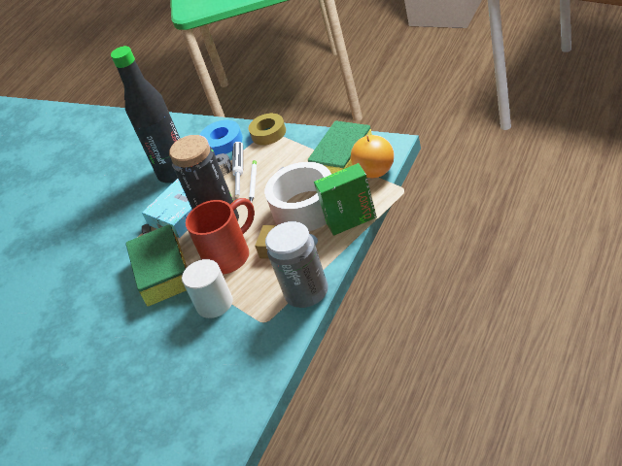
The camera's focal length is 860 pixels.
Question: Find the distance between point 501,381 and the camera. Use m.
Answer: 1.76 meters

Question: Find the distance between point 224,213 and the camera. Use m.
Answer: 1.20 meters

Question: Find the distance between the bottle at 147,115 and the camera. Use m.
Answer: 1.29 meters

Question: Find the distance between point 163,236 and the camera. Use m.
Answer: 1.23 meters

